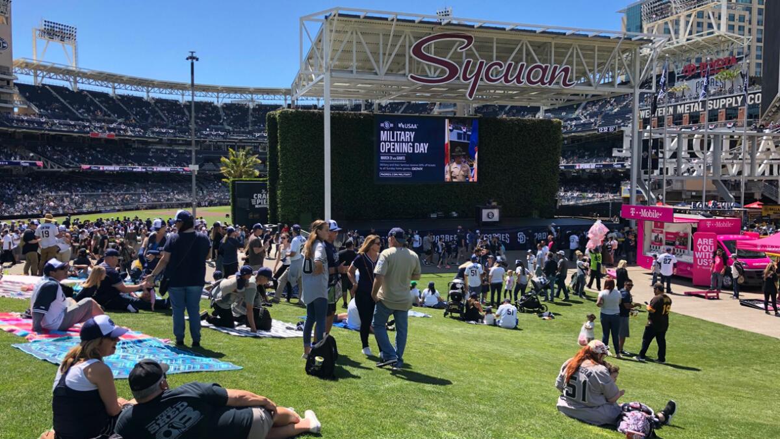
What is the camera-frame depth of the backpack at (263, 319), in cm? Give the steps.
Edge pixels: (262, 307), (262, 330)
True size across the line of sight ≈ 34.0 cm
Apparent size = 330 - 307 = 23 px
Focal length ≈ 560 px
Distance = focal length × true size / apparent size = 560 × 34.0 / 23 = 827.8 cm
